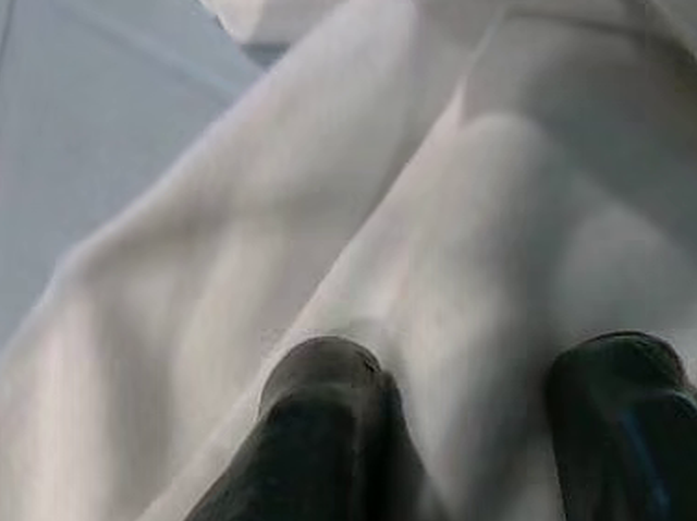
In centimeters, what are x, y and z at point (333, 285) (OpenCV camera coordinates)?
(-0.2, 0.3, 10.1)

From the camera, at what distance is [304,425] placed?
7.4 centimetres

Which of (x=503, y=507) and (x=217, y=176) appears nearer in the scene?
(x=503, y=507)

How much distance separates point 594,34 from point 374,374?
0.062 m

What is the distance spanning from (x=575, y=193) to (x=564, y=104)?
0.014m

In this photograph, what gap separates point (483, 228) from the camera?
0.099 m

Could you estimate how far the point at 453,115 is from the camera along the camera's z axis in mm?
116

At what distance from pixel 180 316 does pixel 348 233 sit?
0.093ft

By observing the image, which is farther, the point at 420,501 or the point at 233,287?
the point at 233,287

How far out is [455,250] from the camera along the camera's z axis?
97mm

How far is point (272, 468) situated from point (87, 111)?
115 mm

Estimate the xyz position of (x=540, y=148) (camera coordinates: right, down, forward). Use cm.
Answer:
(2.7, -1.5, 10.5)

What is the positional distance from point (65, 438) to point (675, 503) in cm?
7.3

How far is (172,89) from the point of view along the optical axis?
15.8cm

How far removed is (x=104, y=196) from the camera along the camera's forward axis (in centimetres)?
15.1

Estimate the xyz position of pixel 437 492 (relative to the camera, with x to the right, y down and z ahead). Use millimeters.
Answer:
(9, 25, 79)

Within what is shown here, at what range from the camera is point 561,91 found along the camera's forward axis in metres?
0.109

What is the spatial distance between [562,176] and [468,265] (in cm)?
2.0

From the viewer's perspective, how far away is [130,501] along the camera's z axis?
94mm

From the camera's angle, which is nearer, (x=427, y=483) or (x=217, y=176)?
(x=427, y=483)

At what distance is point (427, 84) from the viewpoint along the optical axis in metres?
0.124
